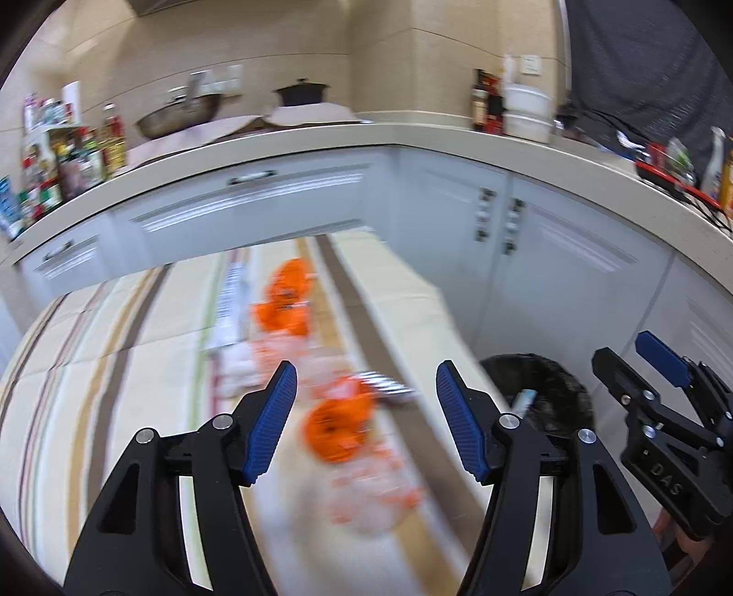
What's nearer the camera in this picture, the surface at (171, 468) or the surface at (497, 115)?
the surface at (171, 468)

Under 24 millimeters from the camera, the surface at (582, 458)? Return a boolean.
false

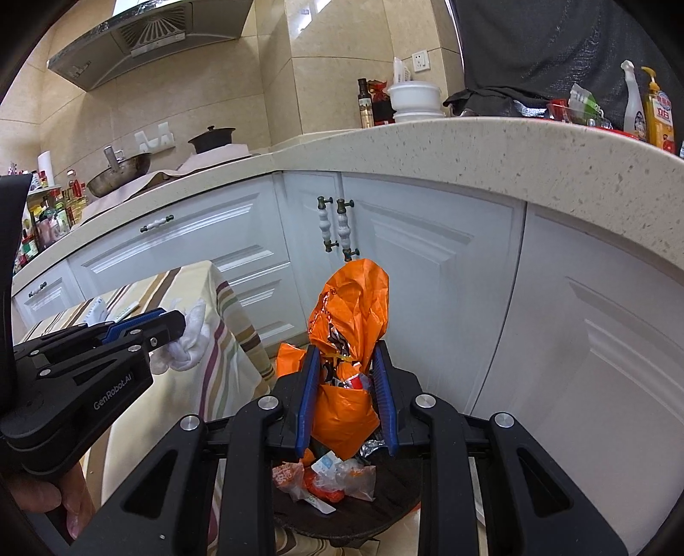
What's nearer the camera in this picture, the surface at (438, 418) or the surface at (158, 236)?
the surface at (438, 418)

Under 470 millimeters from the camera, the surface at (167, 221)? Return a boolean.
false

